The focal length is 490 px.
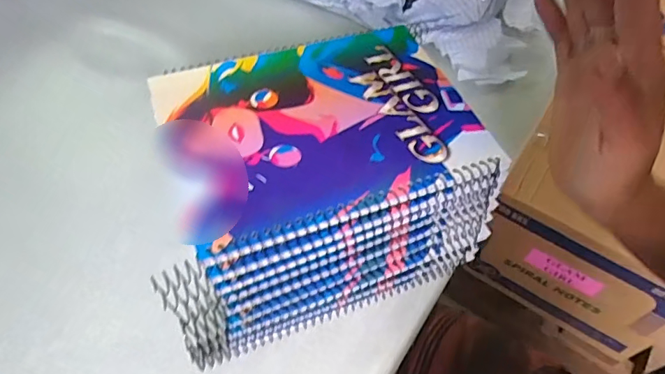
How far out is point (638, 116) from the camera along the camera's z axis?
224 millimetres

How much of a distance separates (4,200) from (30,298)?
111mm

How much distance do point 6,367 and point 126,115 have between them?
0.229m

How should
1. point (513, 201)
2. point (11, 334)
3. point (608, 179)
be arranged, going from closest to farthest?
point (608, 179)
point (11, 334)
point (513, 201)

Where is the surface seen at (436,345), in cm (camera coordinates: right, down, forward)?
(10.0, 15.4, 47.7)

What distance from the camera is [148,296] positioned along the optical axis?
35.9 cm

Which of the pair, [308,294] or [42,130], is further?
[42,130]

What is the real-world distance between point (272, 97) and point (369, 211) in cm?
10.6

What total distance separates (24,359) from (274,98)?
24.3 cm

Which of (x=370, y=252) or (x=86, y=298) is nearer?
(x=370, y=252)

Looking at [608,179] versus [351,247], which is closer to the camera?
[608,179]

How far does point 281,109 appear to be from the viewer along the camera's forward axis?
32.3 centimetres

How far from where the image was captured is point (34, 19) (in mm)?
539

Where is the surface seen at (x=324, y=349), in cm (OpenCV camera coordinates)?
(-0.6, 11.3, 34.4)

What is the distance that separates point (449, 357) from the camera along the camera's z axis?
0.461 meters

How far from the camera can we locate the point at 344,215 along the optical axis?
0.278 meters

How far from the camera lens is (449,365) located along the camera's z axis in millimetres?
455

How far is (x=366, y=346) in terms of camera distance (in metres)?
0.353

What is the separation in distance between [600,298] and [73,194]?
0.898 meters

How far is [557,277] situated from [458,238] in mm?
694

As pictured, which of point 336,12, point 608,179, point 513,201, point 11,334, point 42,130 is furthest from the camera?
point 513,201

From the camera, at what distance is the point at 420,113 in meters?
0.329

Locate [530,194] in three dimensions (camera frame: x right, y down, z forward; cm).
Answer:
(34.3, 1.3, 85.3)
